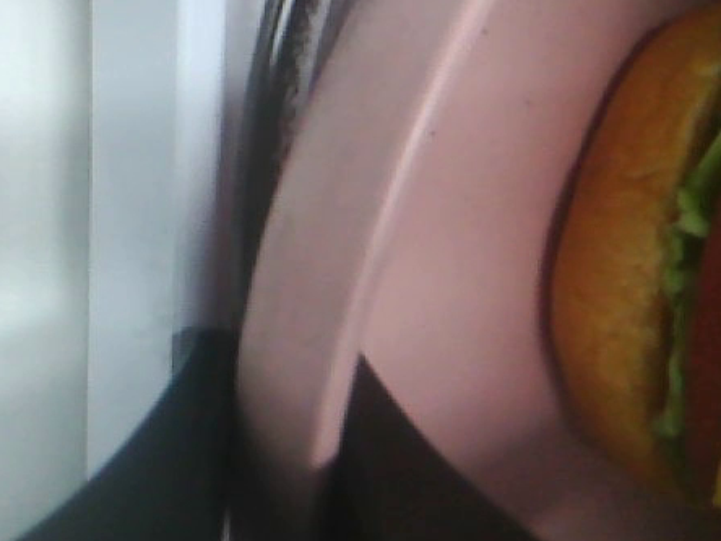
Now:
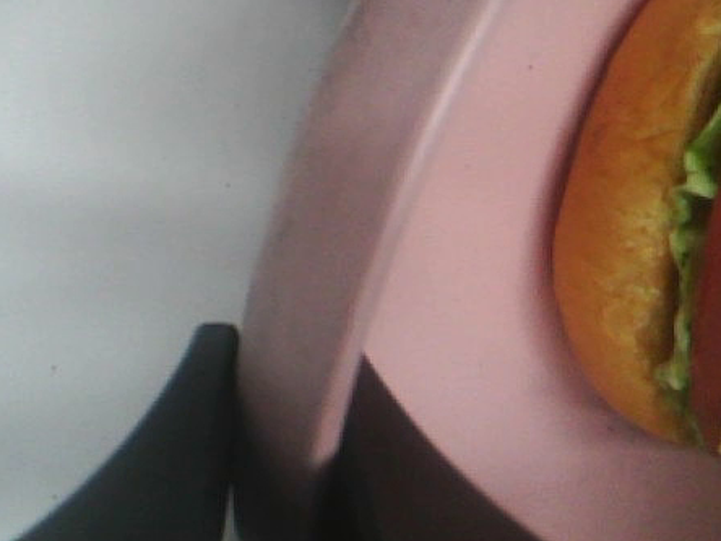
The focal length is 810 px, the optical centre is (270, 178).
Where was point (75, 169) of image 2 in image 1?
out of view
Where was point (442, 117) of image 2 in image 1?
moved
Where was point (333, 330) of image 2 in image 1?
moved
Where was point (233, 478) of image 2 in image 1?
on the gripper
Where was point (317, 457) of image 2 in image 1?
moved
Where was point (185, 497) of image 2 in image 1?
on the gripper
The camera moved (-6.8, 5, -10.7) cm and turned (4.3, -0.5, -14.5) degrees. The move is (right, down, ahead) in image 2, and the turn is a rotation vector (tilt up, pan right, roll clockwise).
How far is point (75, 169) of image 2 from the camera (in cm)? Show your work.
In image 1: out of view, so can't triangulate
Depth ≈ 20.3 cm
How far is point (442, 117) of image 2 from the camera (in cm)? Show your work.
In image 1: it moved, so can't triangulate
Depth ≈ 7.4 cm
